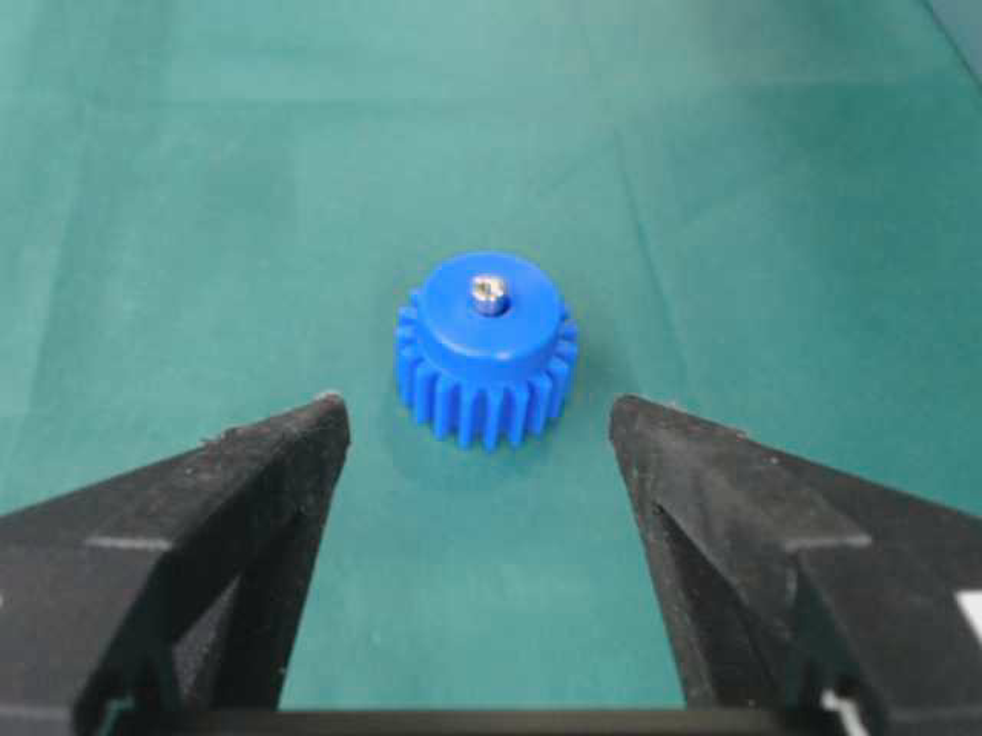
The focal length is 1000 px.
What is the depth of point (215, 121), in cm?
46.0
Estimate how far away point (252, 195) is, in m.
0.433
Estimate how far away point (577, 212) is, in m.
0.441
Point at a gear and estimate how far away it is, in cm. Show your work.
Location: (485, 336)
Endpoints: (487, 253), (487, 448)
Apparent size = 448 − 253 = 195 px
Physical size ≈ 7.0 cm
Distance from the camera = focal length × physical size ÷ apparent size = 1000 × 7.0 ÷ 195 = 35.9 cm
